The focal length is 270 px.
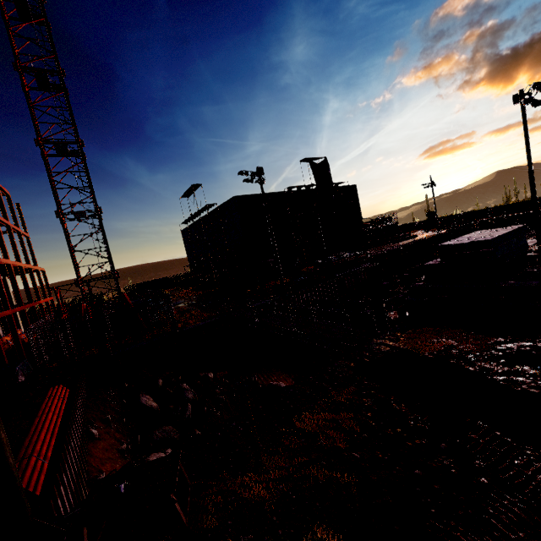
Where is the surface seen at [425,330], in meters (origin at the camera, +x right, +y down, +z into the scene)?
(6.00, 2.34, 10.47)

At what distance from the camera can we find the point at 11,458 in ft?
15.2

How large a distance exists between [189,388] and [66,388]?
5.97 meters

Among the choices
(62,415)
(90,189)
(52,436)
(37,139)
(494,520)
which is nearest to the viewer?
(494,520)

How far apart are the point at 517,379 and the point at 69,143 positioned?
88.9 ft

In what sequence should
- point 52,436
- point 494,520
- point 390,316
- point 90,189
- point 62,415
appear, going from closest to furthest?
point 494,520
point 52,436
point 62,415
point 90,189
point 390,316

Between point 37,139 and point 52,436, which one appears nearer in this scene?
point 52,436

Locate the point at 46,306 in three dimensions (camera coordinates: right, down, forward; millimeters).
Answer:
(-27664, 4445, 33469)

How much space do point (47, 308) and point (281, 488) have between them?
39733 millimetres

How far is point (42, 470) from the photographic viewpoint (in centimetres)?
649

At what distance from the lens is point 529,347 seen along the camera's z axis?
7.85 meters

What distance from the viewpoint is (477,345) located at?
8.72 metres

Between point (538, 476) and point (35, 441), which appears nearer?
point (538, 476)

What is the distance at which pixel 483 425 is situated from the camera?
5508 millimetres

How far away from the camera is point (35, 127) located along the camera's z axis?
731 inches

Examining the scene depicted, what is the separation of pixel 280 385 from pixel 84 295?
16883 millimetres

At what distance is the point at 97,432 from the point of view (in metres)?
12.2

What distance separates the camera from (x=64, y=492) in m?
7.27

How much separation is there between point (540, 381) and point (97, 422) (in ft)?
54.3

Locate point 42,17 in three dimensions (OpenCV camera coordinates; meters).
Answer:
(-16.01, -17.80, 19.02)

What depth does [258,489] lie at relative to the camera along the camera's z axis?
5215 mm

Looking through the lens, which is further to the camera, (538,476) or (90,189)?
(90,189)

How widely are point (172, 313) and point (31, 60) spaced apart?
65.3 ft
